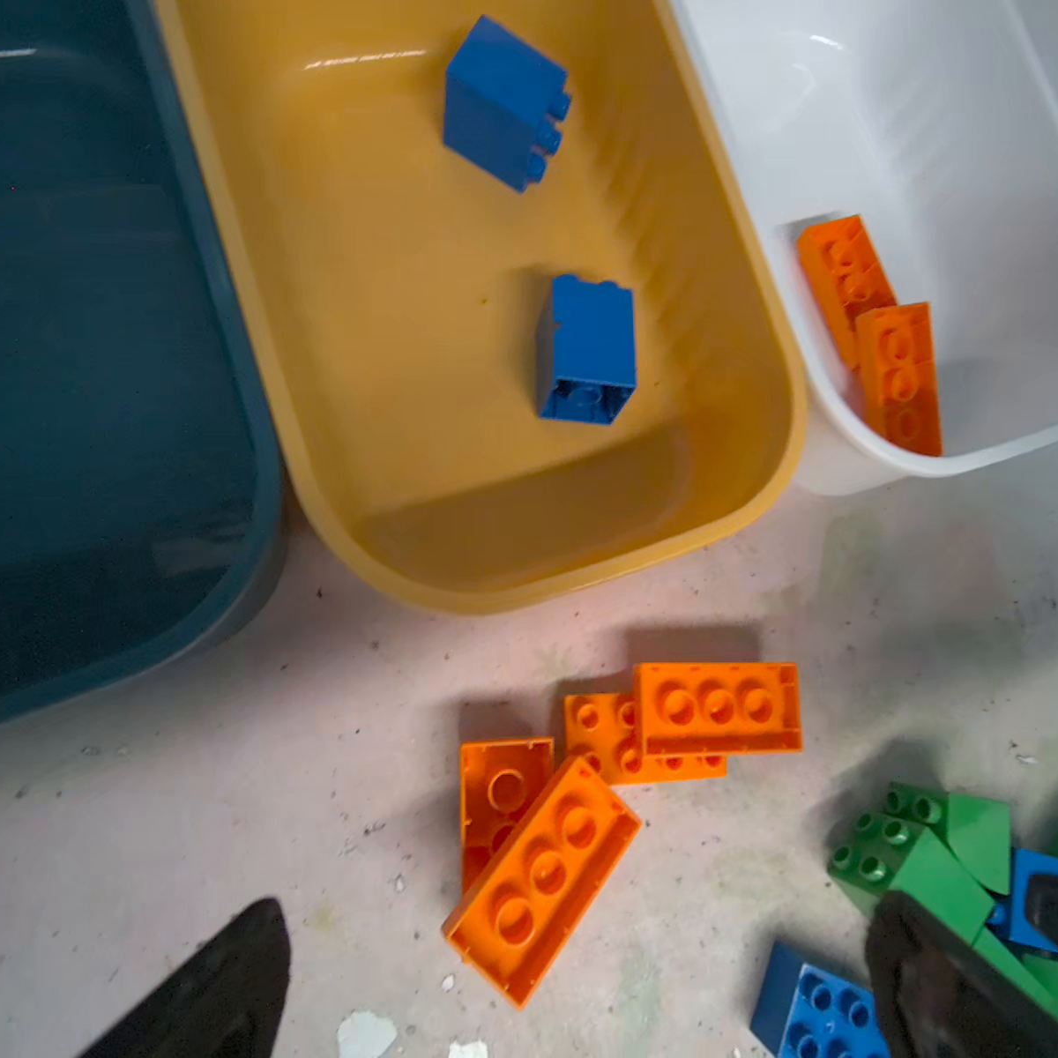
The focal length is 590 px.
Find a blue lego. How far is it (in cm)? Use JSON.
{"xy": [506, 100], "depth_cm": 22.5}
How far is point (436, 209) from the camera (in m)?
0.246
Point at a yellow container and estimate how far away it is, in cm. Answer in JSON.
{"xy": [395, 262], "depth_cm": 23.8}
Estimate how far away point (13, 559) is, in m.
0.194
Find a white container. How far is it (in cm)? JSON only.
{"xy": [889, 115], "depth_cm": 29.9}
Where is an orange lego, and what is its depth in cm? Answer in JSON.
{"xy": [524, 905], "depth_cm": 18.3}
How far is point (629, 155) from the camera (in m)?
0.245
